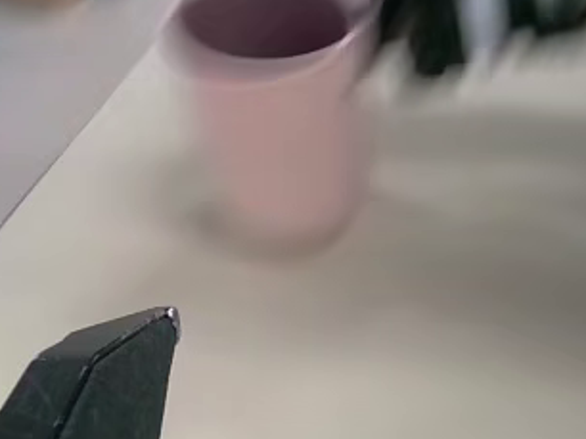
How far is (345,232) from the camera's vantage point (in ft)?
1.262

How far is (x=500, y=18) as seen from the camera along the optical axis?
319 millimetres

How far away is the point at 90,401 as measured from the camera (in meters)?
0.073

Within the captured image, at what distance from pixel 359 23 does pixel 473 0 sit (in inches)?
2.32

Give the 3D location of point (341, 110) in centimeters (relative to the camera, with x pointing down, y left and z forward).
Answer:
(-5.2, -2.4, 37.0)

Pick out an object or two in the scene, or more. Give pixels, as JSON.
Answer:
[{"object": "mug", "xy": [272, 102]}]

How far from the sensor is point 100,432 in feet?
0.244

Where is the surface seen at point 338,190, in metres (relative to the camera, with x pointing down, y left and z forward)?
(-0.014, -0.024, 0.393)

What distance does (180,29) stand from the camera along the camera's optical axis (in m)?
0.367

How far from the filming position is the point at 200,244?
0.392m

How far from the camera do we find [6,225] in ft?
1.397

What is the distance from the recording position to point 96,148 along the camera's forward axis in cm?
48.1
